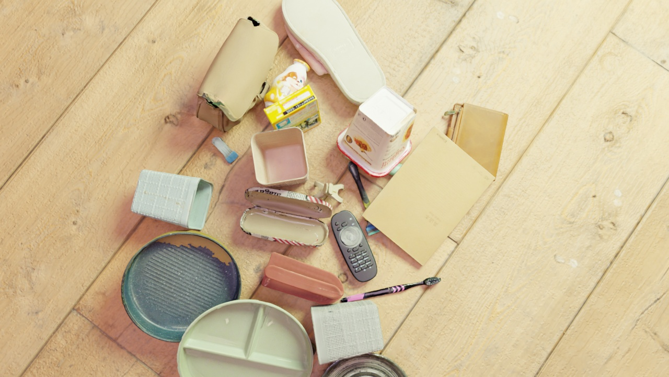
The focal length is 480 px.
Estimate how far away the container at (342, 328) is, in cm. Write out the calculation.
Edge pixels: (314, 336), (380, 325)
Real size: about 11.8 cm
Size in pixels = sqrt((380 - 314)^2 + (336 - 325)^2) = 67 px
Distance = focal length * real size / size in pixels = 480 * 11.8 / 67 = 84.5 cm
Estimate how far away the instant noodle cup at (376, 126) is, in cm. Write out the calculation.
Edge pixels: (405, 100), (356, 164)
Real size: about 14.2 cm
Size in pixels = sqrt((405 - 356)^2 + (164 - 100)^2) = 81 px
Distance = focal length * real size / size in pixels = 480 * 14.2 / 81 = 84.1 cm
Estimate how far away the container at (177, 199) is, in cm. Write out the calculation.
Edge pixels: (135, 188), (208, 207)
Real size: about 13.6 cm
Size in pixels = sqrt((208 - 135)^2 + (207 - 188)^2) = 75 px
Distance = focal length * real size / size in pixels = 480 * 13.6 / 75 = 87.0 cm
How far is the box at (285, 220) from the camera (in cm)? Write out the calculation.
Edge pixels: (241, 215), (328, 232)
Real size: about 15.9 cm
Size in pixels = sqrt((328 - 241)^2 + (232 - 215)^2) = 89 px
Distance = focal length * real size / size in pixels = 480 * 15.9 / 89 = 85.8 cm
